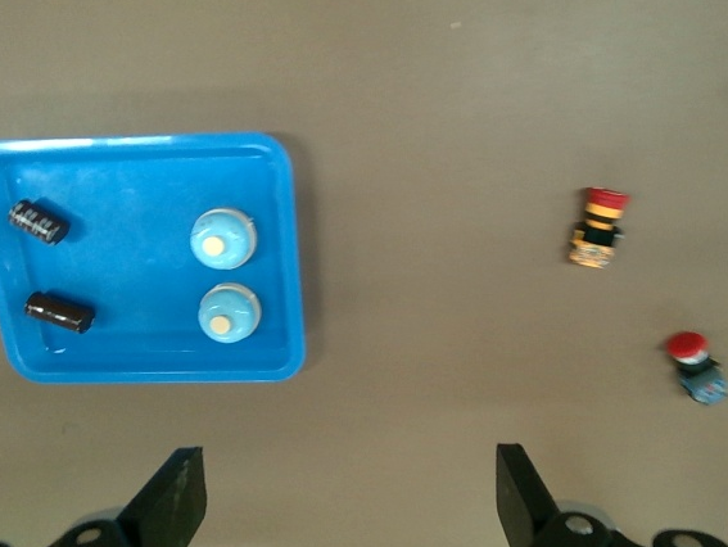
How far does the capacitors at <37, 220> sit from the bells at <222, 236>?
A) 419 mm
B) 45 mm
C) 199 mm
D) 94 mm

C)

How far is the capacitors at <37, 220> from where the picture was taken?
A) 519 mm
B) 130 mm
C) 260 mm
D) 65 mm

A)

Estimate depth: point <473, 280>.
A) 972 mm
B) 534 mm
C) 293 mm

B)

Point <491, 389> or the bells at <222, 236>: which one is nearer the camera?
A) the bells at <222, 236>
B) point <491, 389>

A)

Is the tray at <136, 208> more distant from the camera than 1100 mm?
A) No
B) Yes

A)

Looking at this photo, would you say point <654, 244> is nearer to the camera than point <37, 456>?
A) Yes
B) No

A)

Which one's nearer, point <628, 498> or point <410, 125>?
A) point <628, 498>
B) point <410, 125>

B)

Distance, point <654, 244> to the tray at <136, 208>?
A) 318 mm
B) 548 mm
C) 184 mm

B)

